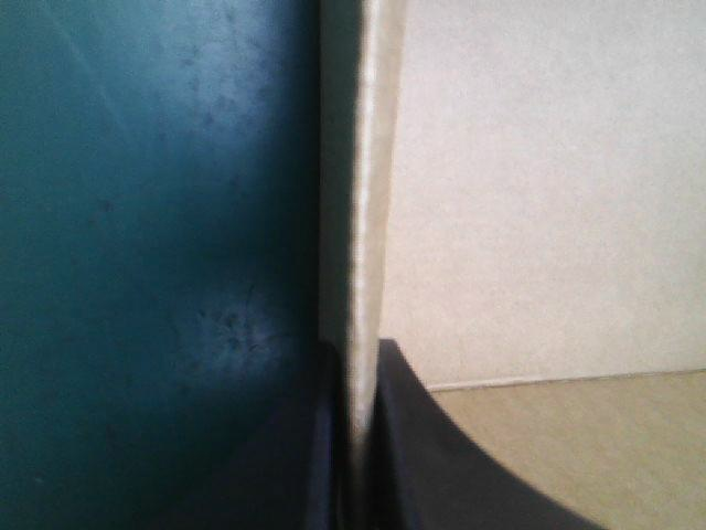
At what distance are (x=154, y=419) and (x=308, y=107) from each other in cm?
11.0

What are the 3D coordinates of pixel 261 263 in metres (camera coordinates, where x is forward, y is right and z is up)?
(0.173, -0.028, -0.008)

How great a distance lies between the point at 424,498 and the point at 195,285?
0.397ft

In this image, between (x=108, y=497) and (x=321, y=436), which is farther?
(x=108, y=497)

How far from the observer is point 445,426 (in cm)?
8.2

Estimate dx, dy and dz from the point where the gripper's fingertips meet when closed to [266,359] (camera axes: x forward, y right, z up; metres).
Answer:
(0.061, -0.029, -0.009)

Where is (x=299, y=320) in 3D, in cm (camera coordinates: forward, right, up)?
(18.0, -1.7, -2.7)

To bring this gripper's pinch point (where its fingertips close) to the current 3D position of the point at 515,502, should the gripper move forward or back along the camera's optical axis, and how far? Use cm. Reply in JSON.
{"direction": "back", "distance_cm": 5.8}

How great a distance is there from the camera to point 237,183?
0.540 ft

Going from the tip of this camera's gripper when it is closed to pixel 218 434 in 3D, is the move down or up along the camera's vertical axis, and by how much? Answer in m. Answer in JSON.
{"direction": "down", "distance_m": 0.034}

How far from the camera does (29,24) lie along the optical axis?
143mm

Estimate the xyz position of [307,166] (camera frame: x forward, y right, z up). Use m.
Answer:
(0.168, -0.013, 0.022)

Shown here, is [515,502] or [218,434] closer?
[515,502]

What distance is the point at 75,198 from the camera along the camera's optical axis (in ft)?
0.51

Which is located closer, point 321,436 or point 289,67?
point 321,436

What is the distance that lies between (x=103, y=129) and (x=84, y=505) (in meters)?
0.12

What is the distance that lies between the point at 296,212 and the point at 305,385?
0.08 metres

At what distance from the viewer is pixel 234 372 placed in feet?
0.59

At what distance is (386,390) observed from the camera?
9.3 cm

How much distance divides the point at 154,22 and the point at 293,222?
0.07 m

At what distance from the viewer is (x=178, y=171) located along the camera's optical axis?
16.0 cm

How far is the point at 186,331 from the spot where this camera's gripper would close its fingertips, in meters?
0.07

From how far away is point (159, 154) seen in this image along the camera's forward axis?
15.8 centimetres

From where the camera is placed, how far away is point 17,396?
0.17 meters

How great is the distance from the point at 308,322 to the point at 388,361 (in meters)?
0.08
